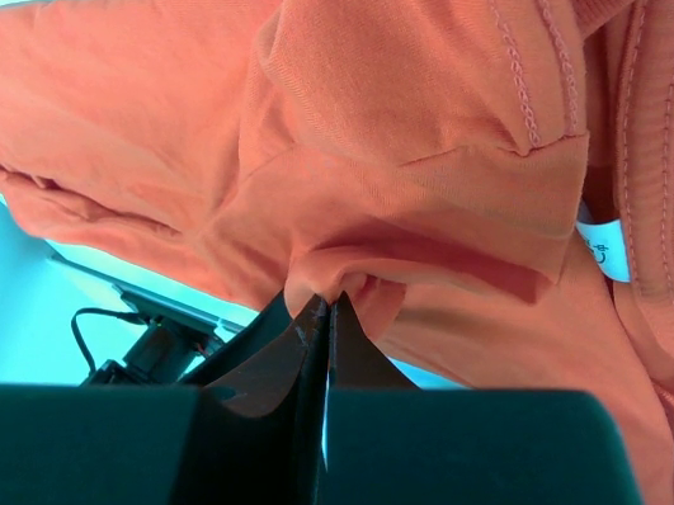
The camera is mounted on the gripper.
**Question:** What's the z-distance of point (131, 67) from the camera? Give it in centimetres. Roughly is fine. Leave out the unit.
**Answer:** 19

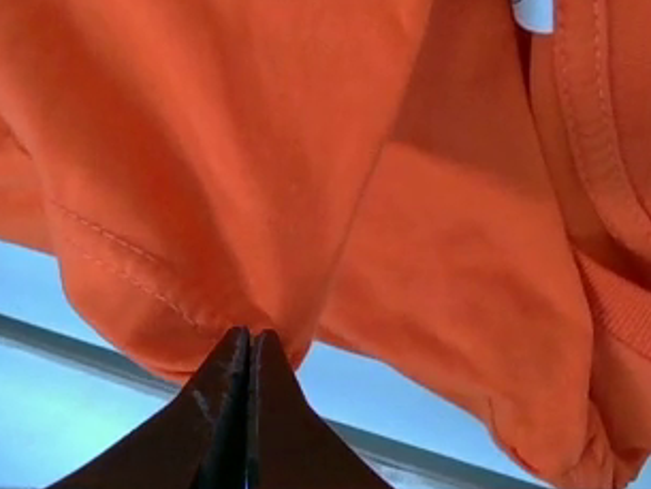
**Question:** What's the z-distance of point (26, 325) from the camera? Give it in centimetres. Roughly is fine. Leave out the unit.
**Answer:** 39

